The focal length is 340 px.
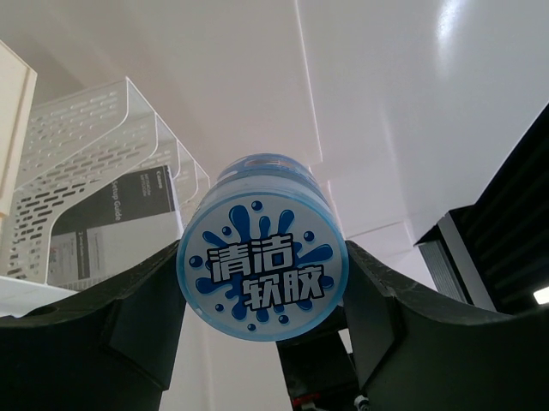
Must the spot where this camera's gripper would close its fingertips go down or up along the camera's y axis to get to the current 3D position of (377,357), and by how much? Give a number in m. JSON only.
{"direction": "down", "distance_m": 0.024}

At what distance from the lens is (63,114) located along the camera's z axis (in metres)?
0.483

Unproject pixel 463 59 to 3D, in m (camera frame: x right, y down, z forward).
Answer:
(0.405, -0.328, 0.720)

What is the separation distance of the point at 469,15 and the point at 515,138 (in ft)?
2.016

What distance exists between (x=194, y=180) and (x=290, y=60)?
0.298m

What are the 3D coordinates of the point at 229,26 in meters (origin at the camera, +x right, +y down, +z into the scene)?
(-0.077, -0.300, 0.542)

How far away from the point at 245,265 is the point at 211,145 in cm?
71.6

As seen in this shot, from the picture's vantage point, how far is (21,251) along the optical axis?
0.503m

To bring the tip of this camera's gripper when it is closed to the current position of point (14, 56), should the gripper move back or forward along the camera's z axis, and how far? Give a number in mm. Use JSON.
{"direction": "forward", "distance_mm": 171}

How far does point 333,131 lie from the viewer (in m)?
0.848

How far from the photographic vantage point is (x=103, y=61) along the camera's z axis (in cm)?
55.0

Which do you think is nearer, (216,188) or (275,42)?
(216,188)

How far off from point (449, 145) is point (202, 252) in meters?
1.092

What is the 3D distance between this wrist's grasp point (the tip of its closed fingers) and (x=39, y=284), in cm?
46.1

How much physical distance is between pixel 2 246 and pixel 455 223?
4009 millimetres

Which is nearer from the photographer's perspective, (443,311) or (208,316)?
(443,311)

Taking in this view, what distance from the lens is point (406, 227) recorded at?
1636 mm

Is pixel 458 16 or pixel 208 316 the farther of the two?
pixel 458 16

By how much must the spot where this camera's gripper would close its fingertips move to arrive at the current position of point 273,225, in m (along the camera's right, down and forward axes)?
(0.005, -0.011, -0.035)

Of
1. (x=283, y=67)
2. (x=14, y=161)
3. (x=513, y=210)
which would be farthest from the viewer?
(x=513, y=210)

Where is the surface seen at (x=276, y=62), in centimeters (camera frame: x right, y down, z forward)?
(0.0, -27.7, 62.7)

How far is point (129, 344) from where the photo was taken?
8.5 centimetres

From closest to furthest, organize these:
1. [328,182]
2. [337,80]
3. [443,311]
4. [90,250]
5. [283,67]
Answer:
[443,311]
[90,250]
[283,67]
[337,80]
[328,182]

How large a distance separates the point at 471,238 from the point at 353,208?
2896 mm

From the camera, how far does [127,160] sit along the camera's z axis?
53.4 centimetres

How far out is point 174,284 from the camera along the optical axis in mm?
122

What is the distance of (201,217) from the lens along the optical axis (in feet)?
0.374
